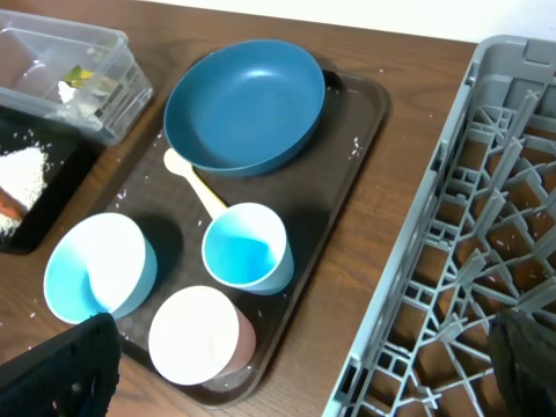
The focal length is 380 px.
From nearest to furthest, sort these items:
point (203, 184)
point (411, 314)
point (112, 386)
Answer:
point (112, 386) → point (411, 314) → point (203, 184)

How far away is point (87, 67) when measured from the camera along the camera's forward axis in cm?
60.2

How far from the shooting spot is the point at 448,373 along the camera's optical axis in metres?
0.316

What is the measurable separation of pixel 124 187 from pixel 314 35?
1.119ft

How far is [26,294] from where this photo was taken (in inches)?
18.70

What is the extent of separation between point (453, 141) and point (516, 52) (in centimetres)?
10.9

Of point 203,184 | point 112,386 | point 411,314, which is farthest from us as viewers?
point 203,184

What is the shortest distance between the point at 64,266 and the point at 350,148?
0.355 m

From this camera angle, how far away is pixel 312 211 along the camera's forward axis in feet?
1.380

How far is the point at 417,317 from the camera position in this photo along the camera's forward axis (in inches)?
13.41

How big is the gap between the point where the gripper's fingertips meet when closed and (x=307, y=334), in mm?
288

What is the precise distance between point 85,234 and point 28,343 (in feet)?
0.468

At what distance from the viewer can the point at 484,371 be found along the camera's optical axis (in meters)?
0.302

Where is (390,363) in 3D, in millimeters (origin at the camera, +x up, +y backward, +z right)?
(-135, -324, 99)

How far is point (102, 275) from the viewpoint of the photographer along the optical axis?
1.487ft

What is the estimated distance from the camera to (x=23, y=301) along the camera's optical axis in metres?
0.471

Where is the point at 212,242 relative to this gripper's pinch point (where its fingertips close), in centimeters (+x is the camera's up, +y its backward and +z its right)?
(0.3, -25.1, -6.3)

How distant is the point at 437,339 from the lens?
0.324 metres

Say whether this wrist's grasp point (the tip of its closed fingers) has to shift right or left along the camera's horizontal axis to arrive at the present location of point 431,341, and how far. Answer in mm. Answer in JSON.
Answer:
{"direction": "right", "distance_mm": 130}

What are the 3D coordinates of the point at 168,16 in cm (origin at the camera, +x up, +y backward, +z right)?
(33.1, -65.3, -18.8)

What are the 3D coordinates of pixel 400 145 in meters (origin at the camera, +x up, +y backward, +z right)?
(0.073, -0.430, 0.143)

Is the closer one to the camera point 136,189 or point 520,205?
point 520,205

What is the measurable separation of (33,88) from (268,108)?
17.23 inches

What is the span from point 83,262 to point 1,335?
0.432 ft

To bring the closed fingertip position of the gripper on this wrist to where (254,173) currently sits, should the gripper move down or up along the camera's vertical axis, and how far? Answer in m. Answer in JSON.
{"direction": "up", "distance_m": 0.075}

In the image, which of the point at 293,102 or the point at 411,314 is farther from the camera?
the point at 293,102

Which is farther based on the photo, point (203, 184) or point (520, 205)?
point (203, 184)
